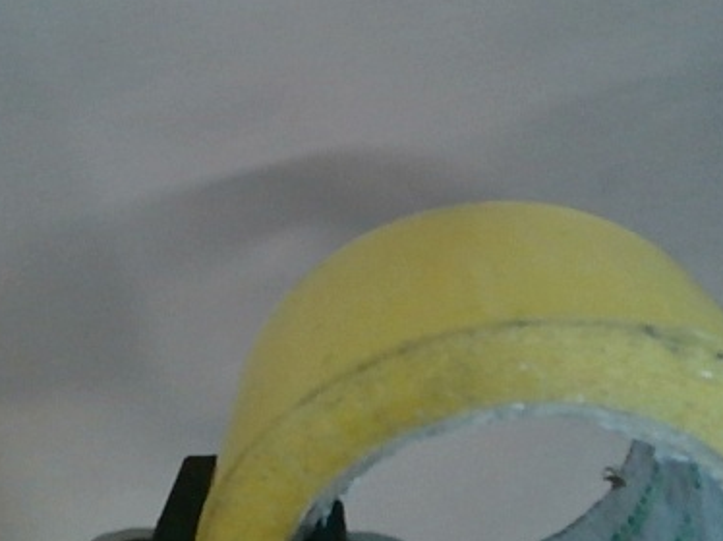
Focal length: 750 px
Compute the depth of the point at (x=244, y=470) in camera coordinates. In centimeters, please. Tell me briefly.
Close to 11.4cm.
At what distance from the camera does the point at (x=584, y=294) appear in centimeters? Tell me briefly.
11.1cm or so.
Range to the point at (x=455, y=398) in centimeters? Tell me briefly.
The depth is 10.9cm.
What's the depth of the point at (x=165, y=298) in this frame in centimeters? Tell me briefly.
23.8cm, roughly.
Is the point at (x=116, y=511) further away from the camera than the point at (x=242, y=503)?
Yes.
